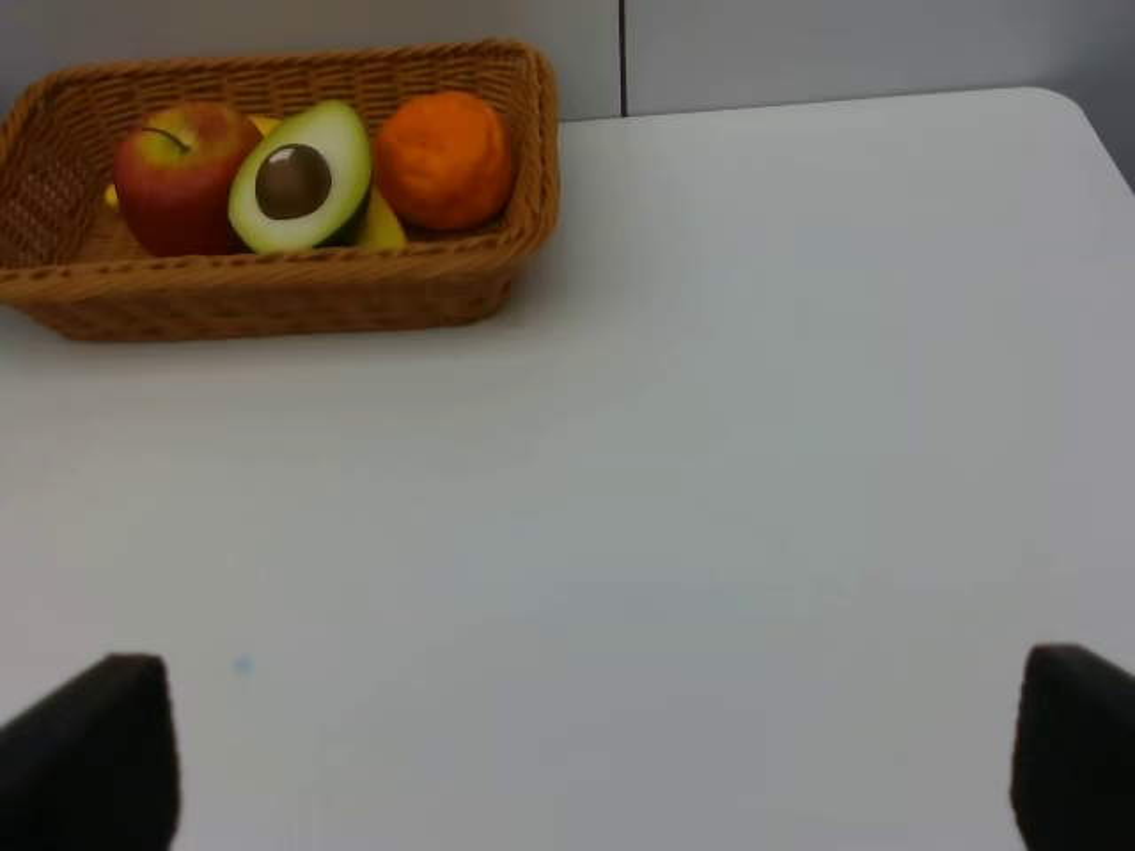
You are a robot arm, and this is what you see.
Toward the halved avocado: must the tan basket near [77, 273] shift left or right in the frame?
Right.
The red apple doesn't move. Which way, right or left, does the orange near [444, 155] need to travel in the image to reach it?
Left.
With fingers that open to 1 inch, is the halved avocado too wide for the gripper to close around it?
Yes.
